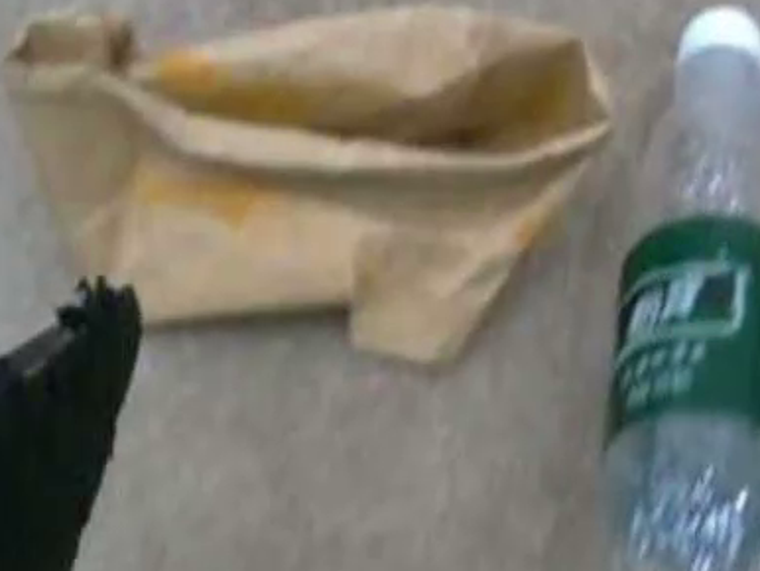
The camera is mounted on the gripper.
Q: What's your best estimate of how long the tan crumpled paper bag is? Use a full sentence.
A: The longest measurement of the tan crumpled paper bag is around 17.2 cm.
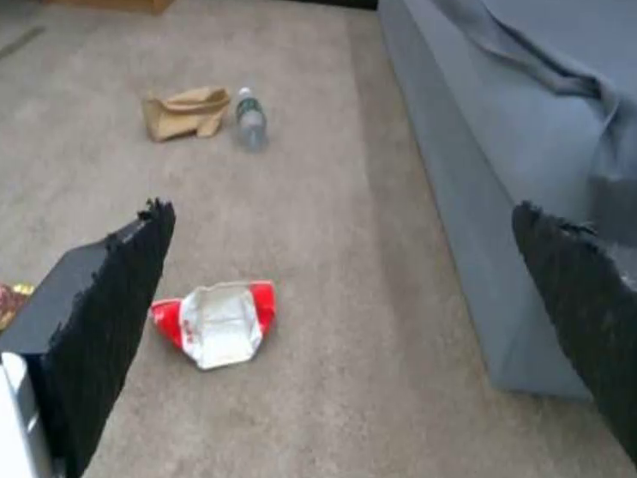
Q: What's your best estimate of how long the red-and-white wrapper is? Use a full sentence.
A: The longest measurement of the red-and-white wrapper is around 13.8 cm.
